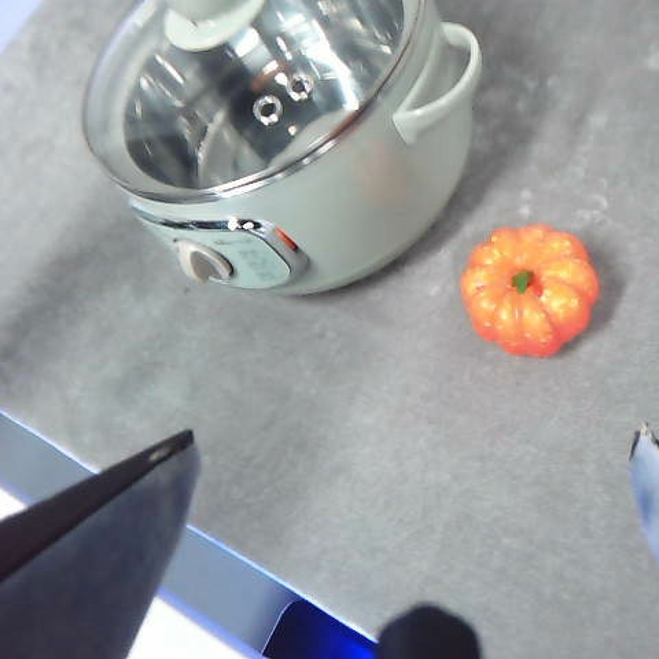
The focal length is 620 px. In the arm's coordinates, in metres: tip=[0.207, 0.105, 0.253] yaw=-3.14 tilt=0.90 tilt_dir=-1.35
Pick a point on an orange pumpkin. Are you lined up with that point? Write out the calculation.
Orange pumpkin: pixel (530, 282)
Where the gripper would land if lowered straight down: (531, 582)
Error right in the picture ≈ 0.018 m
Error up in the picture ≈ 0.155 m
Picture right, in the arm's axes = (cos(yaw), sin(yaw)) = (cos(-3.14), sin(-3.14)) = (-1.000, -0.002)
Picture up, in the arm's axes = (-sin(yaw), cos(yaw)) = (0.002, -1.000)
Move = error right · picture right + error up · picture up = 0.018 · (-1.000, -0.002) + 0.155 · (0.002, -1.000) = (-0.018, -0.155) m
New position = tip + move = (0.207, 0.105) + (-0.018, -0.155) = (0.189, -0.050) m
Distance to move = √((-0.018)² + (-0.155)²) = 0.156 m
Lined up (within 0.02 m)? 0.156 ≥ 0.02, so no
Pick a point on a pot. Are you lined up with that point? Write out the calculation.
Pot: pixel (286, 137)
Where the gripper would land if lowered straight down: (531, 582)
Error right in the picture ≈ -0.169 m
Error up in the picture ≈ 0.341 m
Picture right, in the arm's axes = (cos(yaw), sin(yaw)) = (cos(-3.14), sin(-3.14)) = (-1.000, -0.002)
Picture up, in the arm's axes = (-sin(yaw), cos(yaw)) = (0.002, -1.000)
Move = error right · picture right + error up · picture up = -0.169 · (-1.000, -0.002) + 0.341 · (0.002, -1.000) = (0.170, -0.341) m
New position = tip + move = (0.207, 0.105) + (0.170, -0.341) = (0.377, -0.236) m
Distance to move = √(0.170² + (-0.341)²) = 0.381 m
Lined up (within 0.02 m)? 0.381 ≥ 0.02, so no
